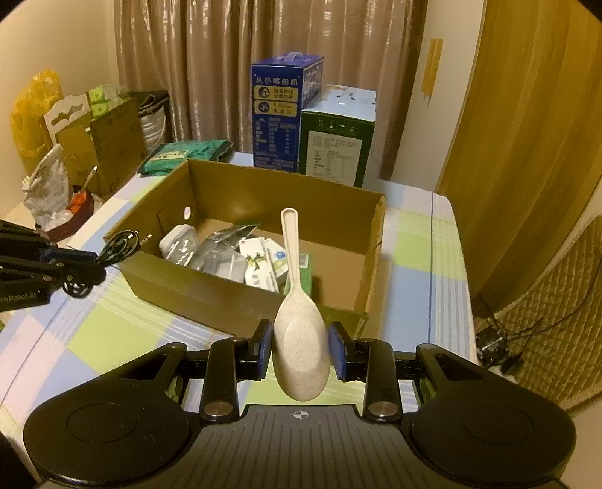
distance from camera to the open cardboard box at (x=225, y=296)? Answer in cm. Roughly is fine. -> 29cm
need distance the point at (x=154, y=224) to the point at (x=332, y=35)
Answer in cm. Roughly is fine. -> 124cm
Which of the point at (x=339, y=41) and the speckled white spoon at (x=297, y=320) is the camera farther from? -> the point at (x=339, y=41)
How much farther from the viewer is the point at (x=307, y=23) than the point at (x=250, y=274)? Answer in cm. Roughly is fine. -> 65cm
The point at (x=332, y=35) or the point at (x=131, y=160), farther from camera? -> the point at (x=131, y=160)
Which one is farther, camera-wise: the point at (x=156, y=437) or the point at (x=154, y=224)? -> the point at (x=154, y=224)
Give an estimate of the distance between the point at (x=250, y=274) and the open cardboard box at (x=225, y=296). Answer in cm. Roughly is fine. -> 9cm
